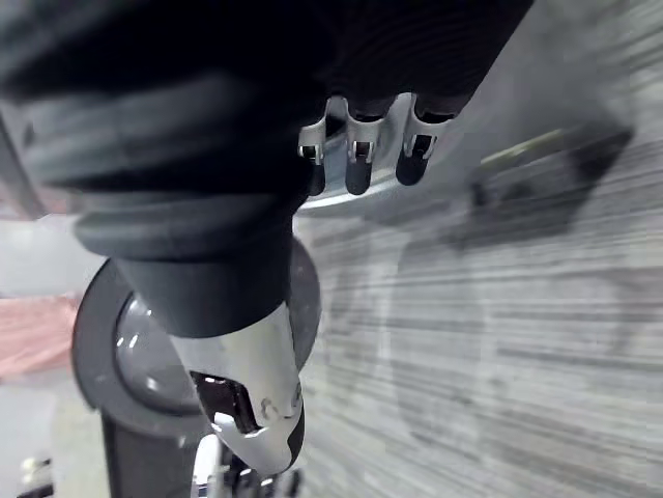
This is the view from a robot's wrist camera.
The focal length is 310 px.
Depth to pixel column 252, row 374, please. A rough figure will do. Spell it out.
eight centimetres
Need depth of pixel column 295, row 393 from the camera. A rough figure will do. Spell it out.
nine centimetres
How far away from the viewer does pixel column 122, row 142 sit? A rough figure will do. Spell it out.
four centimetres
